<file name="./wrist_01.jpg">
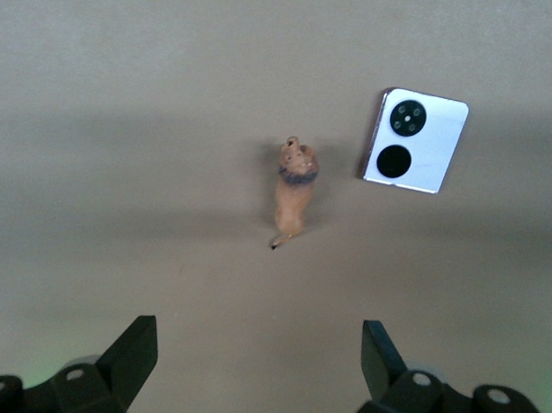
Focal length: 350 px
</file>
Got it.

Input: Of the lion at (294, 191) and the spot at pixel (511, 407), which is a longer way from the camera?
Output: The lion at (294, 191)
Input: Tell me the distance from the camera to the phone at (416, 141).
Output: 0.308 metres
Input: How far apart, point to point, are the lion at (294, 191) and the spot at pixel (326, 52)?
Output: 0.124 metres
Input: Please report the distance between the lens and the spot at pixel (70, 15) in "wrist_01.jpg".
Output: 0.298 metres
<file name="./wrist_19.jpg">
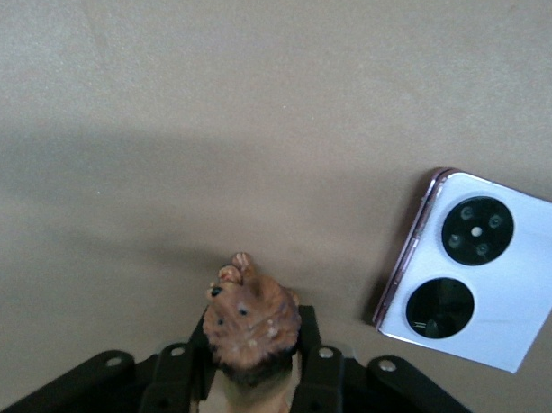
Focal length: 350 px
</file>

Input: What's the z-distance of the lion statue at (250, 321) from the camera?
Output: 0.112 metres
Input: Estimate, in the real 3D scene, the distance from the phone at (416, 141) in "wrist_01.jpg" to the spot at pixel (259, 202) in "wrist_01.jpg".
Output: 0.157 metres
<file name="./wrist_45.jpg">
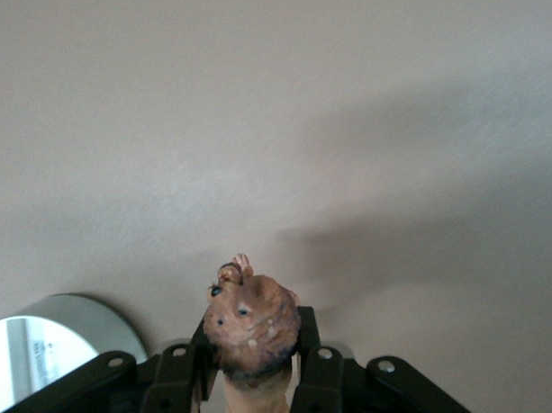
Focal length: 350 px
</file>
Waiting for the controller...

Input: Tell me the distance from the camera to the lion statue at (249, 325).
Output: 0.108 metres
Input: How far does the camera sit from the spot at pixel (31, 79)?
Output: 0.239 metres
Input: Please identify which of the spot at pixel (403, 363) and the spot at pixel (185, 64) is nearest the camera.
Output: The spot at pixel (403, 363)
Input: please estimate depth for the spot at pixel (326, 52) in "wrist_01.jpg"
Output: 0.298 metres
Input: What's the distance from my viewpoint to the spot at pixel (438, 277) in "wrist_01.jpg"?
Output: 0.374 metres
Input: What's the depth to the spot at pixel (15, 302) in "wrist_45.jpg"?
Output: 0.262 metres
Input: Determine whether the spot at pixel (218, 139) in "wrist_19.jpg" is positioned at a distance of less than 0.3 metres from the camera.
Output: Yes
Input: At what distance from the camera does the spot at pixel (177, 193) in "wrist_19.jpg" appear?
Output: 0.167 metres
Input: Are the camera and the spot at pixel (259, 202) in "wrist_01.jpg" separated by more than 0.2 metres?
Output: Yes
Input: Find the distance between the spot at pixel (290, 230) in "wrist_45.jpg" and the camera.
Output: 0.225 metres
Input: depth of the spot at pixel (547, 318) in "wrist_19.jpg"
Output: 0.174 metres
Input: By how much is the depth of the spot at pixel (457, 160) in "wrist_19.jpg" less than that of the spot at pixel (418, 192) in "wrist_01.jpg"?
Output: 0.181 metres
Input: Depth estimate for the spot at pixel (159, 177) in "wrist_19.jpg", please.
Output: 0.166 metres
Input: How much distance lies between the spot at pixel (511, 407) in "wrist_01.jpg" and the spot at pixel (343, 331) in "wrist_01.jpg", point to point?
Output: 0.330 metres
